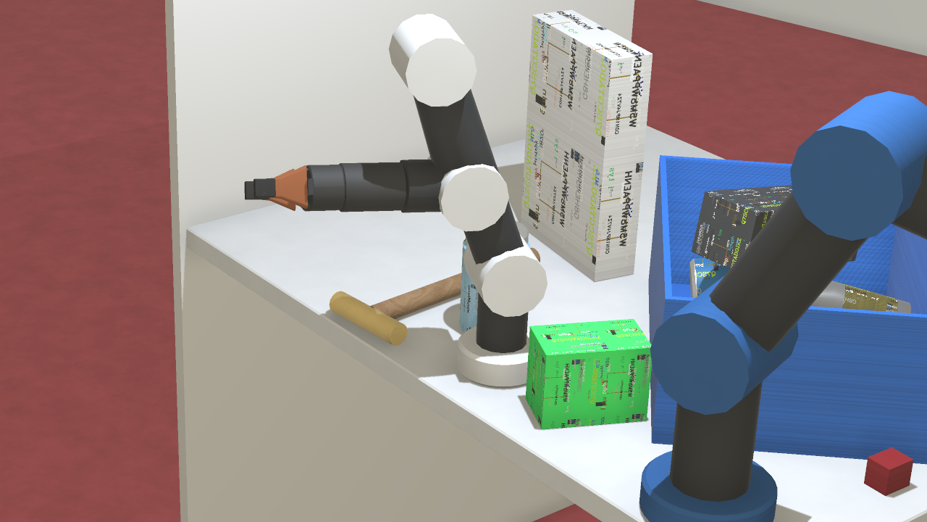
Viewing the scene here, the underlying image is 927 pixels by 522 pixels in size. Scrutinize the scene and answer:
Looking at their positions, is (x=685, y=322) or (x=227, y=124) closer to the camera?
(x=685, y=322)

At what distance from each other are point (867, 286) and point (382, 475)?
0.867 m

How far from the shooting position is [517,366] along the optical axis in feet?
6.656

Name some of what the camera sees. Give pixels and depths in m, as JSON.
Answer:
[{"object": "box", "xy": [585, 143], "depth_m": 2.259}, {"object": "block", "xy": [888, 471], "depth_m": 1.855}]

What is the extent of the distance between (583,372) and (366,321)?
12.28 inches

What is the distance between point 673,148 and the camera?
107.39 inches

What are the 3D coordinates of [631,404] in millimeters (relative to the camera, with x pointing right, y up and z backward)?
(180, -153, -1972)

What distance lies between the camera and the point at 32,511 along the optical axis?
3039mm

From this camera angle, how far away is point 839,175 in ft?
5.125

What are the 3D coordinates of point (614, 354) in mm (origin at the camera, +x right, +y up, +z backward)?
(159, -99, -1941)

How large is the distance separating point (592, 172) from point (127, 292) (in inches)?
69.42

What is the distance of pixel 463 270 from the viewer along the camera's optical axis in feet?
6.967

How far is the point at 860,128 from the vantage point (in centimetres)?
154.1

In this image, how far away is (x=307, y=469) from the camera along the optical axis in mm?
2695

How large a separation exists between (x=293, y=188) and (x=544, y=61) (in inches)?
21.15

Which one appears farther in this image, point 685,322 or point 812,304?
point 812,304

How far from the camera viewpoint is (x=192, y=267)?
2428 mm

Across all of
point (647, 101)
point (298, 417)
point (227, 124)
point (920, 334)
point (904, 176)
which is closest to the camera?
point (904, 176)
